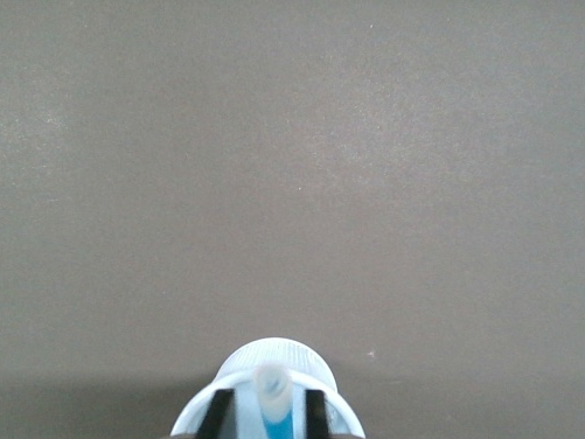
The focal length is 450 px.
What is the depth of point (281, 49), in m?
0.29
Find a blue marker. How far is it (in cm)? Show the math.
Position in the image: (274, 387)
Edge pixels: (260, 411), (290, 410)
Apparent size = √((290 - 260)² + (411 - 410)²) = 30 px
Actual size ≈ 1.4 cm
Distance from the camera = focal length × actual size / apparent size = 450 × 1.4 / 30 = 21.0 cm
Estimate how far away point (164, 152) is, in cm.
28.7
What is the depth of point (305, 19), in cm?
29.0
